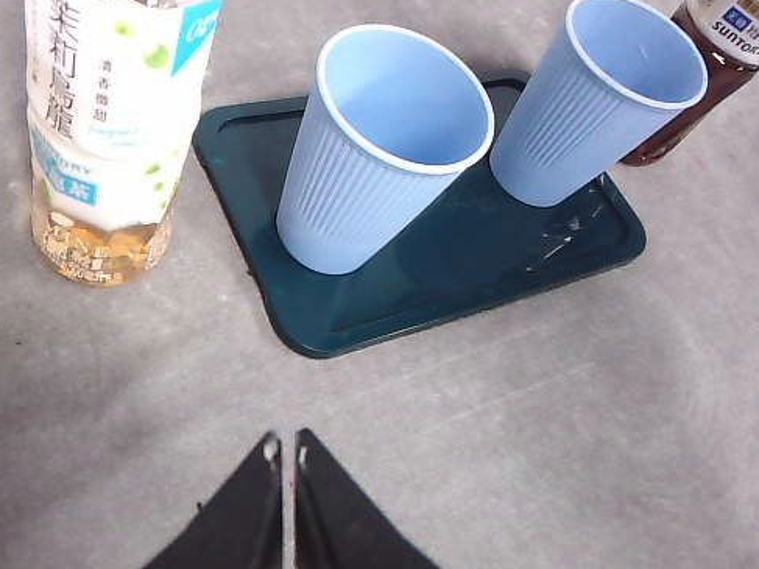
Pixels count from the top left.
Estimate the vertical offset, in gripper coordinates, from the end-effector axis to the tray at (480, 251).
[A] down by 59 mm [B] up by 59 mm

[A] down by 59 mm

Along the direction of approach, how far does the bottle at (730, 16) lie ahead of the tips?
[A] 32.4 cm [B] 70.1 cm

[A] 32.4 cm

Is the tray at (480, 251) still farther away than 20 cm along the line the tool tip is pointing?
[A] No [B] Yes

[B] Yes

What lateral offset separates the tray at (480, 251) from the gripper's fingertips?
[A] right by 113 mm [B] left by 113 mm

[A] right by 113 mm

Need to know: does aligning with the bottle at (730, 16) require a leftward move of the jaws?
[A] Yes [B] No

[B] No

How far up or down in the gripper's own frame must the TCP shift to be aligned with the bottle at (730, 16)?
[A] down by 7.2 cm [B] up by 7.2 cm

[B] up by 7.2 cm

